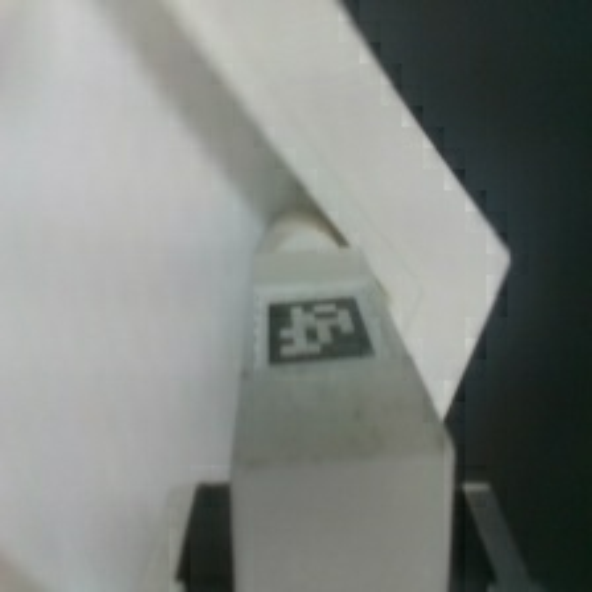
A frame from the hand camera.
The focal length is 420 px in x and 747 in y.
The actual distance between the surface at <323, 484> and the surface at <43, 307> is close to twelve centimetres.
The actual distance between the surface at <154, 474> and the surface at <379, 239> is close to nine centimetres.
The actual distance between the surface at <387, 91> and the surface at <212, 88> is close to six centimetres.
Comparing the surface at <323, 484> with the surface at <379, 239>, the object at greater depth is the surface at <379, 239>.
